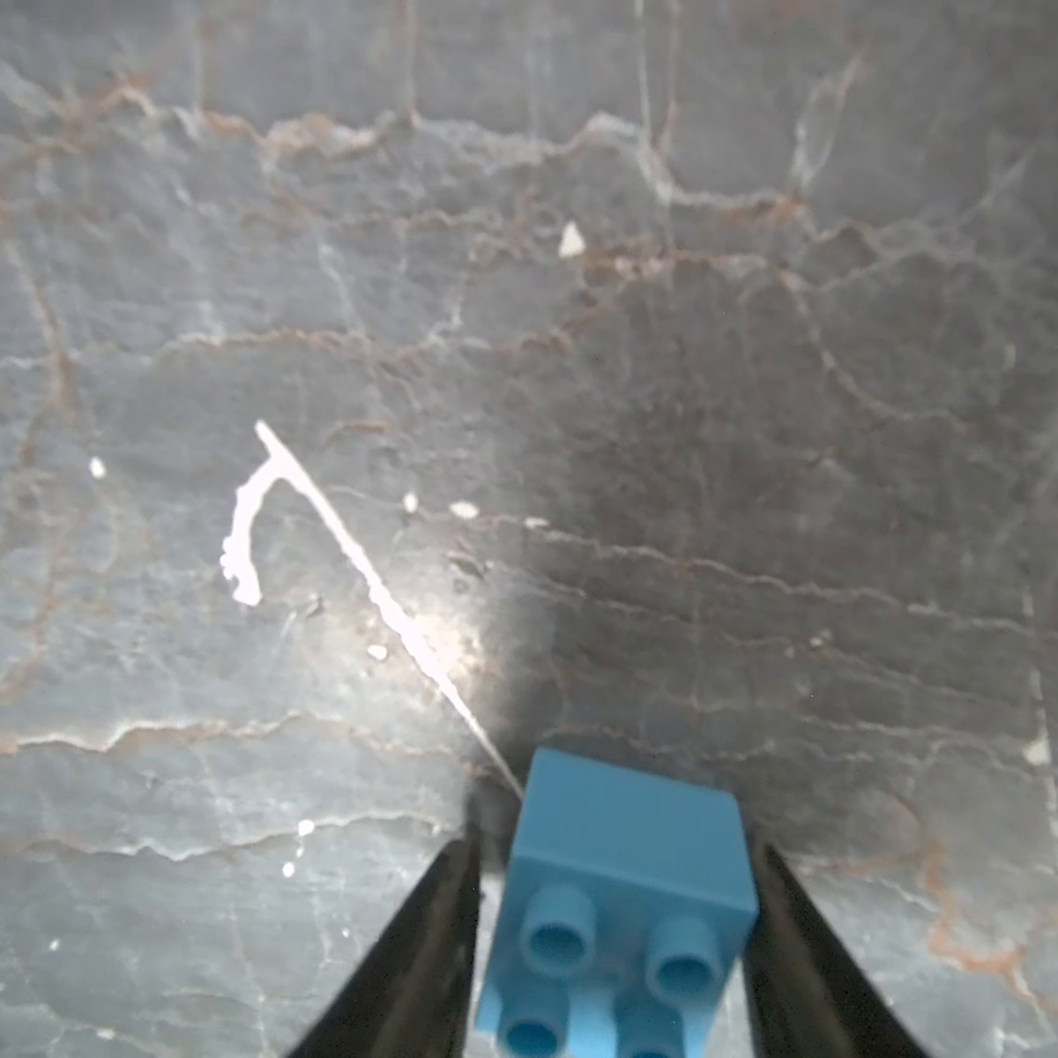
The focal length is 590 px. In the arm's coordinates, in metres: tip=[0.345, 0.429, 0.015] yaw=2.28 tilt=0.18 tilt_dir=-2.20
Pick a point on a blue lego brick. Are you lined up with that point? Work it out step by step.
Blue lego brick: pixel (626, 881)
Where the gripper would land: (618, 869)
Offset right in the picture ~ 0.001 m
Offset up in the picture ~ 0.014 m (measured parallel to the ground, though from here the point appears below the landing spot)
Picture right, in the arm's axes = (cos(yaw), sin(yaw)) = (cos(2.28), sin(2.28)) = (-0.651, 0.759)
Picture up, in the arm's axes = (-sin(yaw), cos(yaw)) = (-0.759, -0.651)
Move = offset right * picture right + offset up * picture up = 0.001 * (-0.651, 0.759) + 0.014 * (-0.759, -0.651) = (-0.011, -0.008) m
New position = tip + move = (0.345, 0.429) + (-0.011, -0.008) = (0.334, 0.421) m
Distance to move = sqrt((-0.011)**2 + (-0.008)**2) = 0.014 m
Lined up (within 0.02 m)? 0.014 < 0.02, so yes
